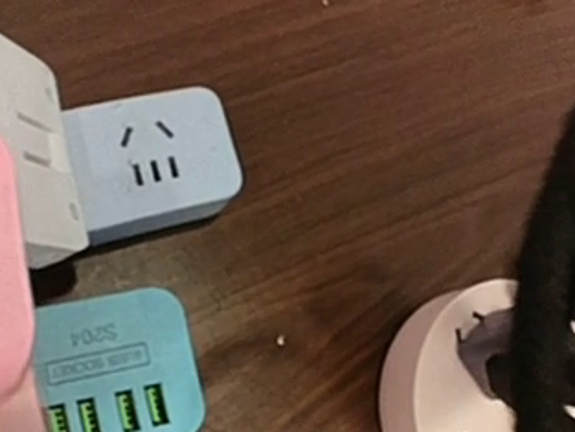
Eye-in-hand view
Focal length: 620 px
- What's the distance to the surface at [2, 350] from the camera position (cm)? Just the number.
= 10.5
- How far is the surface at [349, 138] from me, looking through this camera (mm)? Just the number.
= 272
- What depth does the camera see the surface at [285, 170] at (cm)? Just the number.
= 25.7
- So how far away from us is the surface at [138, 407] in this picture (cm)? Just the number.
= 18.1
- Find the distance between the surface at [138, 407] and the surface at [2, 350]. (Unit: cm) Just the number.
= 8.4
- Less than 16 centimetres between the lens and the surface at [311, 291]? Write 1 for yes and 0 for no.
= 0
